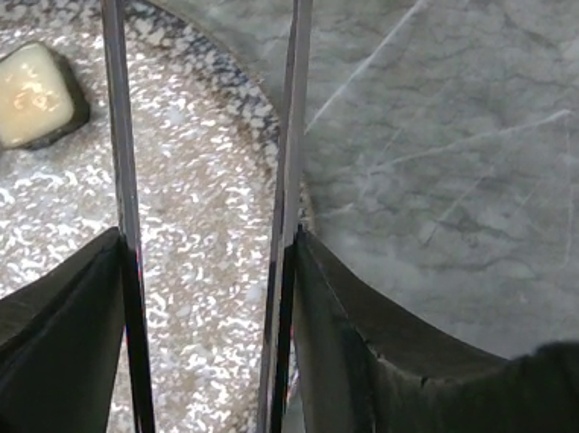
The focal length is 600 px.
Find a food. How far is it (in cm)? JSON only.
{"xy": [29, 94], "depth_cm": 27.4}
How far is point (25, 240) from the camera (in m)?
0.296
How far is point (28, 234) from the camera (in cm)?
29.6
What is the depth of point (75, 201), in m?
0.293
